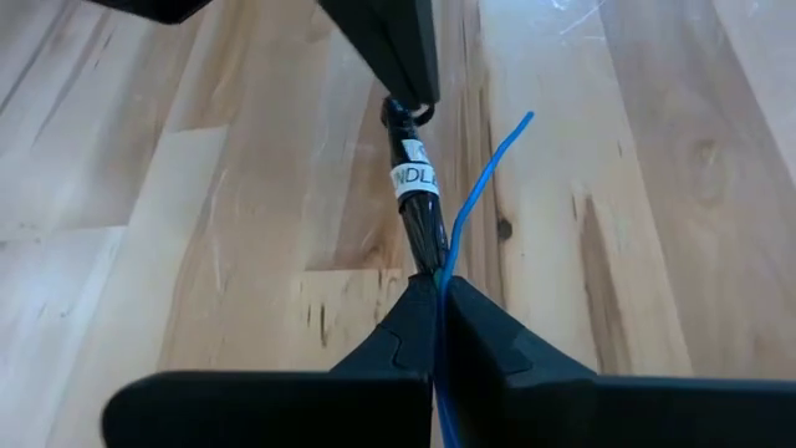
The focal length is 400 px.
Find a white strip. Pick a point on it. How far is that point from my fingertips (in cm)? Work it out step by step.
Where the fingertips would meet: pixel (438, 299), depth ~ 11.0 cm
White strip: pixel (413, 176), depth ~ 11.5 cm
Forward = object depth - fingertip depth = 11.5 - 11.0 = 0.5 cm
Right of the fingertips ~ -0.7 cm
Down from the fingertips ~ -3.4 cm
Distance = sqrt(forward**2 + right**2 + down**2) = sqrt(0.5**2 + (-0.7)**2 + (-3.4)**2) = 3.5 cm
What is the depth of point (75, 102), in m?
0.240
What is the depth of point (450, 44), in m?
0.196
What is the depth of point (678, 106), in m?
0.156
